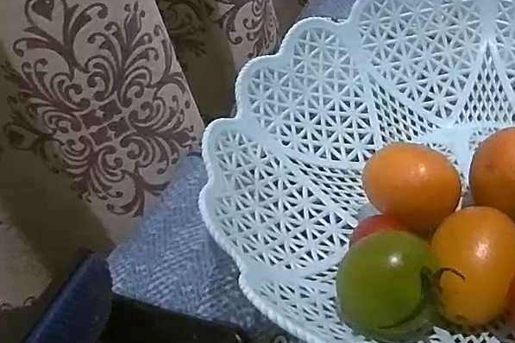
Tap the large orange at pixel (513, 172) on its right side, camera view. Does the large orange at pixel (513, 172) end up closer or farther, relative to the green tomato at pixel (384, 277)?

Closer.

Sweeping your eyes across the image from right to left, which do you reach first, the green tomato at pixel (384, 277) or the large orange at pixel (513, 172)?

The large orange.

